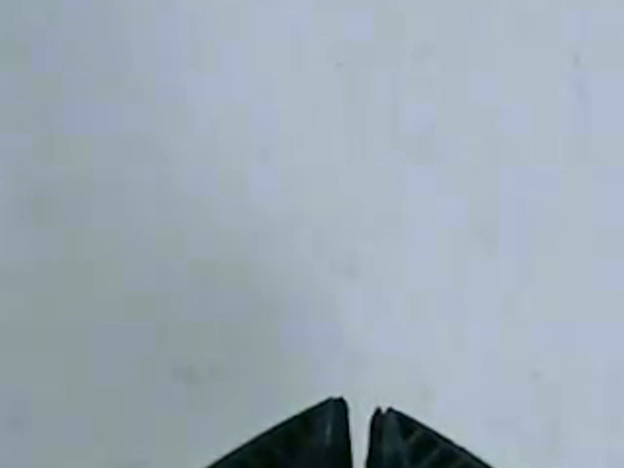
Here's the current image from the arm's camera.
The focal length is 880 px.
Give the depth of the point at (102,139) relative to the camera.
(A) 13 centimeters
(B) 21 centimeters
-> (B) 21 centimeters
how far away is the point at (229,357) from the camera in this shot
(A) 10 centimeters
(B) 19 centimeters
(C) 5 centimeters
(D) 3 centimeters
-> (B) 19 centimeters
Determine whether the point at (225,250) is positioned at a distance of less than 25 centimeters from the camera.
(A) Yes
(B) No
-> (A) Yes
Calculate the distance from the point at (281,192) to the point at (355,117).
(A) 5 centimeters
(B) 2 centimeters
-> (B) 2 centimeters
quick q: the point at (355,117) under 30 centimeters from the cam?
(A) Yes
(B) No
-> (A) Yes
Now find how far the point at (102,139) is from the point at (574,98).
(A) 6 centimeters
(B) 11 centimeters
(C) 4 centimeters
-> (B) 11 centimeters
the point at (574,98) further than 41 centimeters from cam
(A) Yes
(B) No
-> (B) No
